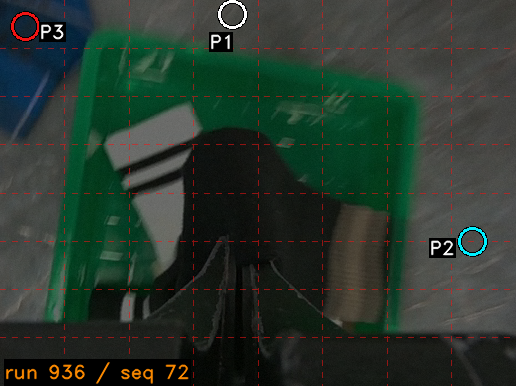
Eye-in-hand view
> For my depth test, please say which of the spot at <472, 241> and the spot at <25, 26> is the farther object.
The spot at <472, 241>.
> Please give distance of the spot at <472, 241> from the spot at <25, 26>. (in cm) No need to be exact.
Roughly 42 centimetres.
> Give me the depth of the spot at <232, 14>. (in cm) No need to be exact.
Roughly 37 centimetres.
